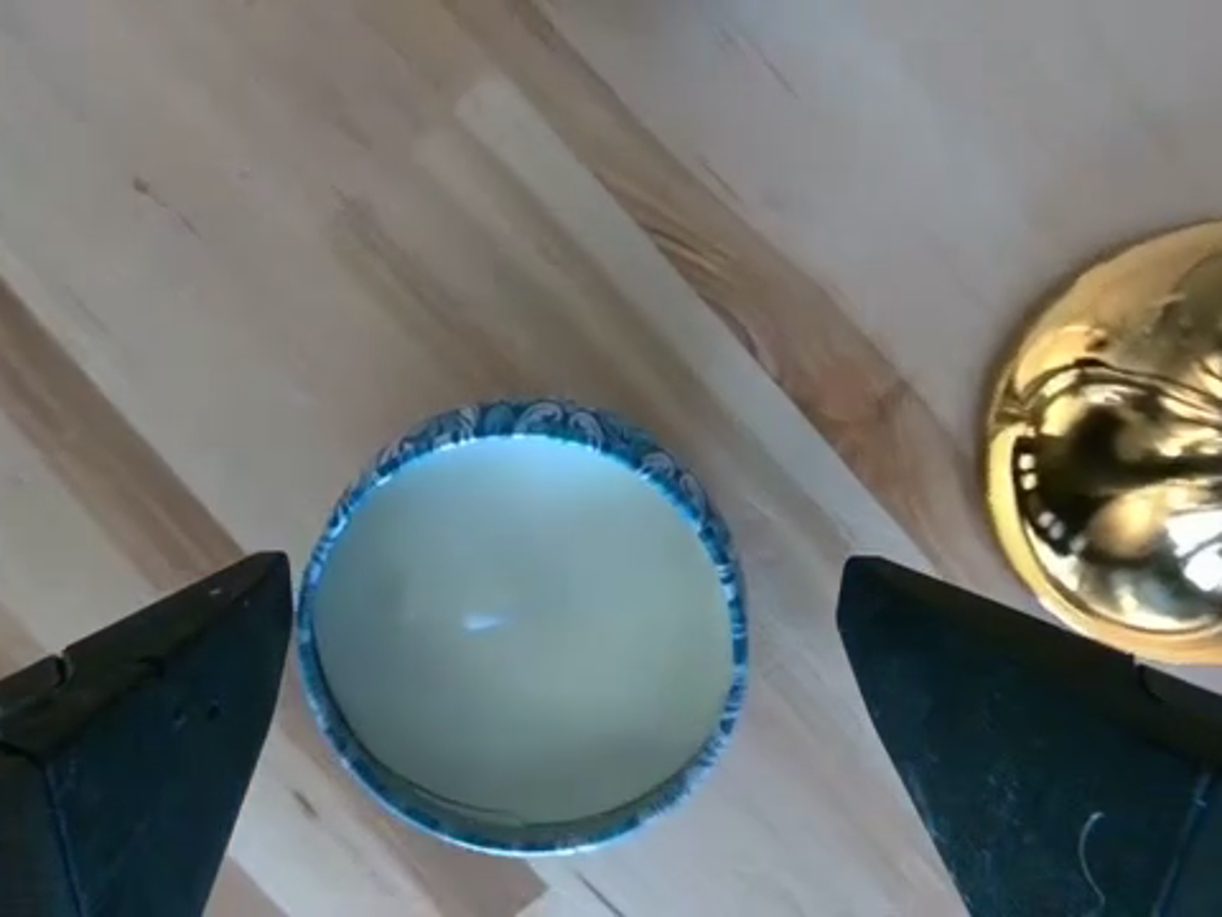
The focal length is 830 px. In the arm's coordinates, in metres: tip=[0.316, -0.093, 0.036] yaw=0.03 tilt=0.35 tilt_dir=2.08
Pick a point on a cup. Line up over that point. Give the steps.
Cup: at (525, 627)
Going straight down, the gripper lands at: (575, 610)
Gap right in the image ~ -0.007 m
Gap up in the image ~ -0.002 m
Image right, in the arm's axes = (cos(yaw), sin(yaw)) = (cos(0.03), sin(0.03)) = (1.000, 0.030)
Image up, in the arm's axes = (-sin(yaw), cos(yaw)) = (-0.030, 1.000)
Move = gap right * image right + gap up * image up = -0.007 * (1.000, 0.030) + (-0.002) * (-0.030, 1.000) = (-0.007, -0.002) m
Target = tip + move = (0.316, -0.093) + (-0.007, -0.002) = (0.309, -0.095) m
Length of the move = sqrt((-0.007)**2 + (-0.002)**2) = 0.007 m
Already lined up (within 0.02 m)? 0.007 < 0.02, so yes
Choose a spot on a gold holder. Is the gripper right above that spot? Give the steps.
Gold holder: at (1146, 421)
Going straight down, the gripper lands at: (575, 610)
Gap right in the image ~ 0.079 m
Gap up in the image ~ 0.026 m
Image right, in the arm's axes = (cos(yaw), sin(yaw)) = (cos(0.03), sin(0.03)) = (1.000, 0.030)
Image up, in the arm's axes = (-sin(yaw), cos(yaw)) = (-0.030, 1.000)
Move = gap right * image right + gap up * image up = 0.079 * (1.000, 0.030) + 0.026 * (-0.030, 1.000) = (0.078, 0.028) m
Target = tip + move = (0.316, -0.093) + (0.078, 0.028) = (0.394, -0.065) m
Length of the move = sqrt(0.078**2 + 0.028**2) = 0.083 m
Lined up (within 0.02 m)? 0.083 >= 0.02, so no
